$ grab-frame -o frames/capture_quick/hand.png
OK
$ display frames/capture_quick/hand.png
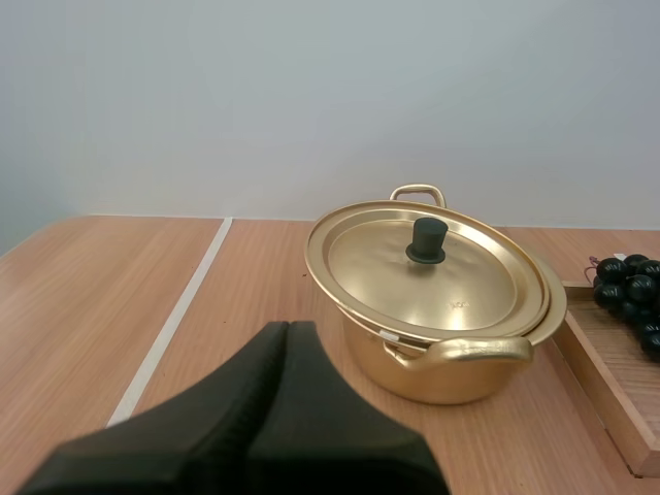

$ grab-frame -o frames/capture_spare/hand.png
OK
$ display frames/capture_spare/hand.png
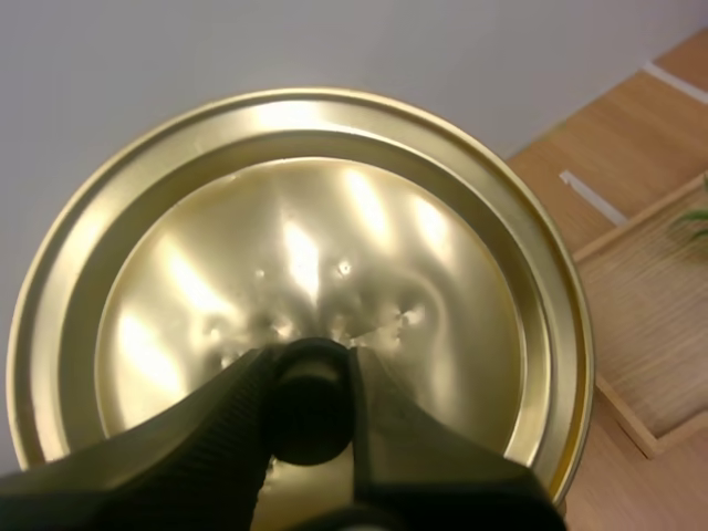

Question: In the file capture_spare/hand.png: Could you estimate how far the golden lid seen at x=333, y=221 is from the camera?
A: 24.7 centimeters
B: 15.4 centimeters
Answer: B

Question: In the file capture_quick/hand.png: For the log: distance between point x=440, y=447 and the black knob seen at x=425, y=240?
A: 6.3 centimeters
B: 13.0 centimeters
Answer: B

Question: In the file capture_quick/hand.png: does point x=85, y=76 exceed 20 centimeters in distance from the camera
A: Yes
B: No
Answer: A

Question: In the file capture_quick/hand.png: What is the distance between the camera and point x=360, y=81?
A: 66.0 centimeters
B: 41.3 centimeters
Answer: B

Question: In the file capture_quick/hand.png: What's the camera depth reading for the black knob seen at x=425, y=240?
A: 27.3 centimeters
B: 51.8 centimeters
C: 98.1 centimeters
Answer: A

